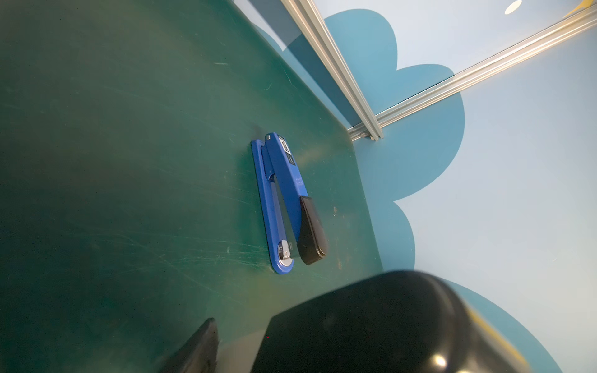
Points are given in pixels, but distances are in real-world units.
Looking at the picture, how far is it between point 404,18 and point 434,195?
42.1 cm

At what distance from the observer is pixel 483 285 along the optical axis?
546mm

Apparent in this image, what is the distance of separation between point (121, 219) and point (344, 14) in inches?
17.17

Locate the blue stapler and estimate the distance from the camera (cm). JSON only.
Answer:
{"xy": [293, 187], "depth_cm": 22.2}

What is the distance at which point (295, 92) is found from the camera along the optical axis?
397 mm

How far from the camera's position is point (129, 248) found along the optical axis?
12.7 cm

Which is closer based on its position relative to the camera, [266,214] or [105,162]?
[105,162]

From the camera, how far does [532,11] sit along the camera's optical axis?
438mm

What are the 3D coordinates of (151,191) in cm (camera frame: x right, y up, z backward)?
(-9.9, 0.8, -14.5)

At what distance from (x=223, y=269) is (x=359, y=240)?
390 millimetres

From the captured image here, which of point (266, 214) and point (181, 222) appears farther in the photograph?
point (266, 214)

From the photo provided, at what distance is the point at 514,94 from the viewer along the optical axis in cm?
52.6

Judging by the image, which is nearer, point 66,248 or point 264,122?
point 66,248

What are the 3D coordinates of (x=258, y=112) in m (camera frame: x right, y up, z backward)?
(-0.048, 0.114, -0.277)

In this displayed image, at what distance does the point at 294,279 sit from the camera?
0.256 meters

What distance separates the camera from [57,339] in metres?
0.096

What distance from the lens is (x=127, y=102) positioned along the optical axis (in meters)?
0.146

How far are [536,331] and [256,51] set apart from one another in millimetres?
820
